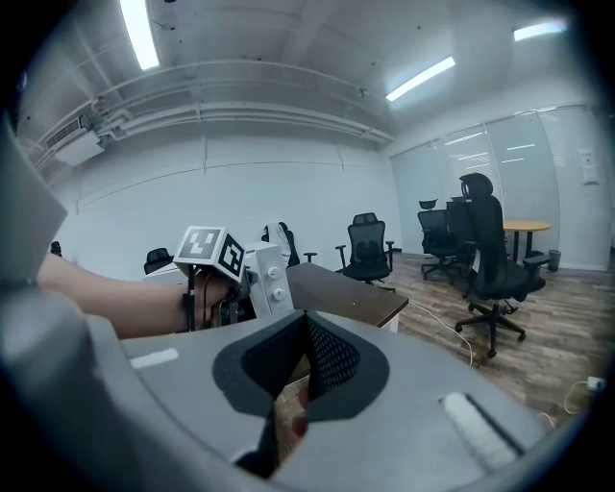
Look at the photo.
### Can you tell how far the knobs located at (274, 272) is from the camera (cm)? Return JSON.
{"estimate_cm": 45.1}

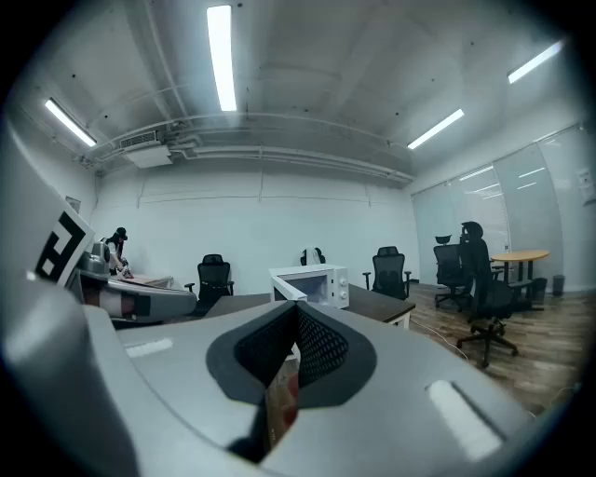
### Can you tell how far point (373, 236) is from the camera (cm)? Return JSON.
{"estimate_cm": 296.9}

